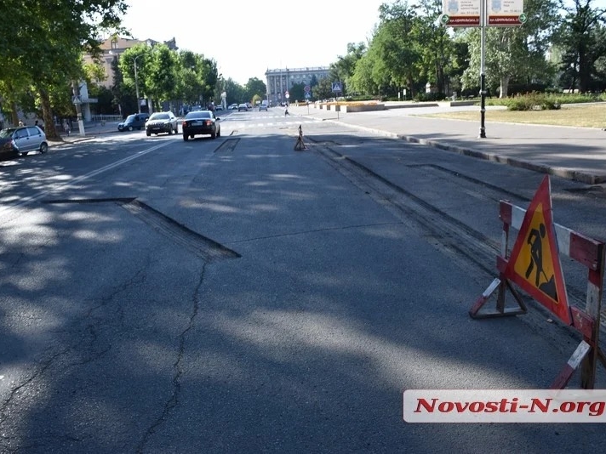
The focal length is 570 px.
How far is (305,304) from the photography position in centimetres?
526

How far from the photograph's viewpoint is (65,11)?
30910mm

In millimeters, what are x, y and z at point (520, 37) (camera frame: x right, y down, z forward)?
(22044, -19202, 58361)

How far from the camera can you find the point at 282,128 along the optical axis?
4020 cm

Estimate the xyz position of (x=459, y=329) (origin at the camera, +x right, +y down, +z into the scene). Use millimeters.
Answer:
(1256, 825, 4625)

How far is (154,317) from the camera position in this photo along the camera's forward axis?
5074mm

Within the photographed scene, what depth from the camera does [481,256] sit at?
6.68 metres

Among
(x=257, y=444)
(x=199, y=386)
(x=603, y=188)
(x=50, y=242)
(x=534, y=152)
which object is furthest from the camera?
(x=534, y=152)

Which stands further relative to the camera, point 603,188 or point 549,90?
point 549,90

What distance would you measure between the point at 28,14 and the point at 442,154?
956 inches

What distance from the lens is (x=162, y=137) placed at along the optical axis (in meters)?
37.8

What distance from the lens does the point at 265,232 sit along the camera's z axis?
324 inches

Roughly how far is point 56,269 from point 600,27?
82.3 metres

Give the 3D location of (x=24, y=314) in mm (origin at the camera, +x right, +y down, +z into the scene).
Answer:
(-2581, 816, 5274)

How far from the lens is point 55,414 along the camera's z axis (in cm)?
352

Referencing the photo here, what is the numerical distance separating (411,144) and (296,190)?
10.8 metres

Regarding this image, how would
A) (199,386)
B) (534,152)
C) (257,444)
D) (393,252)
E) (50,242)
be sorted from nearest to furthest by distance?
(257,444), (199,386), (393,252), (50,242), (534,152)

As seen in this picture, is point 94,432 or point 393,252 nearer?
point 94,432

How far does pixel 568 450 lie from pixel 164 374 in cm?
256

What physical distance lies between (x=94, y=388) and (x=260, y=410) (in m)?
1.19

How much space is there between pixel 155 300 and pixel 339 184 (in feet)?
24.6

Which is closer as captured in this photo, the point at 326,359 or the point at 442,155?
the point at 326,359

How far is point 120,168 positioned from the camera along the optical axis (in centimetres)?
1762
